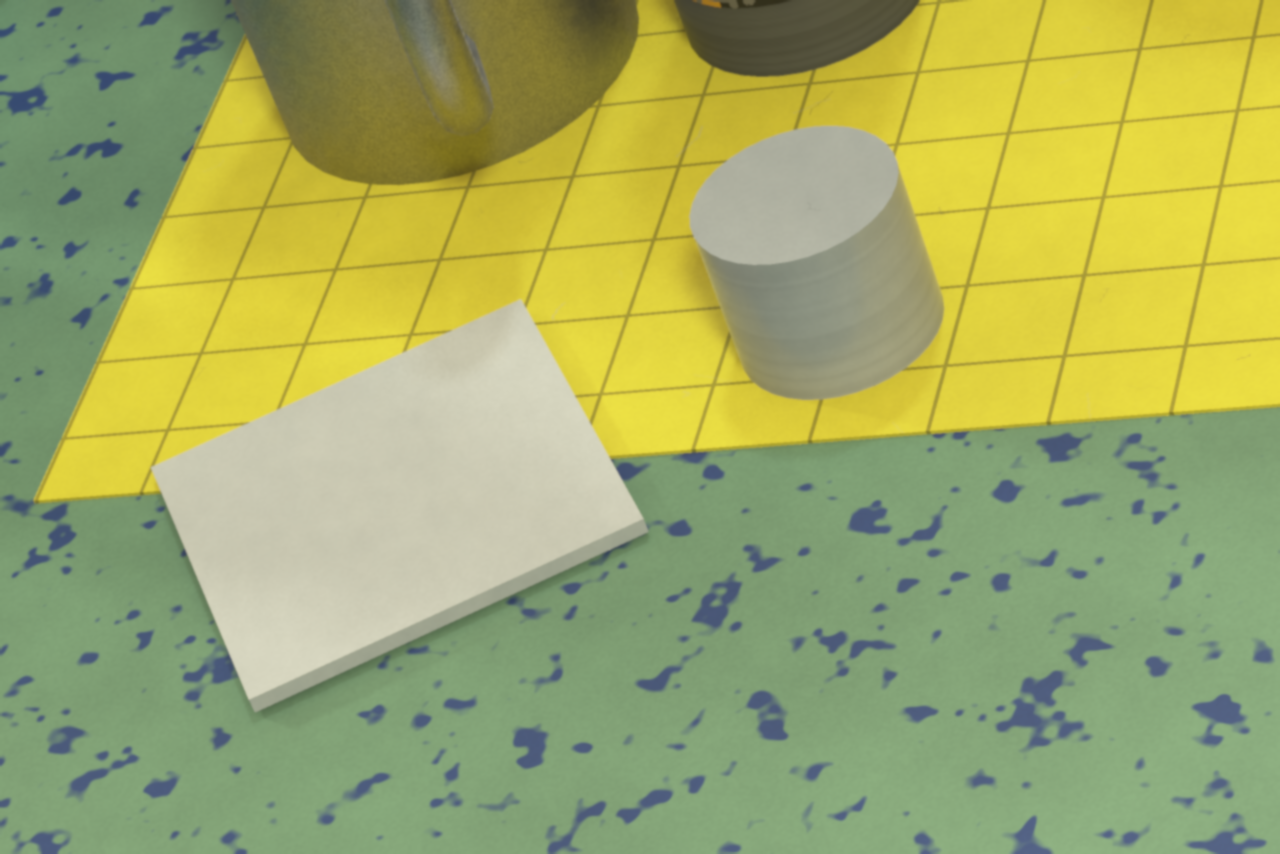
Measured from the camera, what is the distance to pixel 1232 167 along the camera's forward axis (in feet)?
2.655

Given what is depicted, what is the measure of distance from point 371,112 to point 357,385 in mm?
59

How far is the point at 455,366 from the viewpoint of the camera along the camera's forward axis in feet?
2.711

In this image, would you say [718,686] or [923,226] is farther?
[923,226]

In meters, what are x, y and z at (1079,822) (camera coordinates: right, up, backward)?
(0.062, -0.055, -0.708)

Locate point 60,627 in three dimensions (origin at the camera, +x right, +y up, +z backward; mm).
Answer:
(-93, -32, -811)

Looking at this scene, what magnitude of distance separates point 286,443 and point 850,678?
0.407ft

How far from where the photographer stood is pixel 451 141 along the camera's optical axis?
0.868 meters

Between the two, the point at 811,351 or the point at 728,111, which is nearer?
the point at 811,351

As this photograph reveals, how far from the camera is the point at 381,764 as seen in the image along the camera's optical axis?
29.99 inches

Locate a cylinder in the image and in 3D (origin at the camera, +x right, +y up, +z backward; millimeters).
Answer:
(818, 262), at (28, 25, -778)

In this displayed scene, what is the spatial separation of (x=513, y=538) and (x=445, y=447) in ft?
0.096

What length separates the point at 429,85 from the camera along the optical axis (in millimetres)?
820

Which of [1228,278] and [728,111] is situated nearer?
[1228,278]

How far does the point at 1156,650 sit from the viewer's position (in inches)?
28.73

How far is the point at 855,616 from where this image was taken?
755mm

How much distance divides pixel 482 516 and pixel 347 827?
64 mm

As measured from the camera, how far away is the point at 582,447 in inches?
31.50
